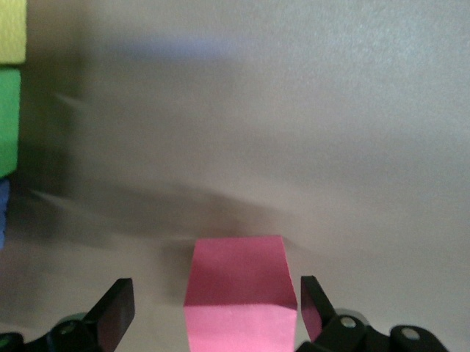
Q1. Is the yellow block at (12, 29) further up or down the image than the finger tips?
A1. In the image, the yellow block at (12, 29) appears further up.

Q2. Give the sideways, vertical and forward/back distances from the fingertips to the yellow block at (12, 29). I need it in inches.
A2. My fingers reach the yellow block at (12, 29) once I move 3.8 in left, 5.3 in up and 0.4 in back.

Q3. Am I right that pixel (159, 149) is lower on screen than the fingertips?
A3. No.

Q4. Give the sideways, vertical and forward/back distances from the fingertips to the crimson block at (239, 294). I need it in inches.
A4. My fingers reach the crimson block at (239, 294) once I move 0.5 in right, 0.2 in down and 0.3 in back.

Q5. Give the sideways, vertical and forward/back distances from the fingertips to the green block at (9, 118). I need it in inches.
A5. My fingers reach the green block at (9, 118) once I move 4.5 in left, 3.6 in up and 0.1 in forward.

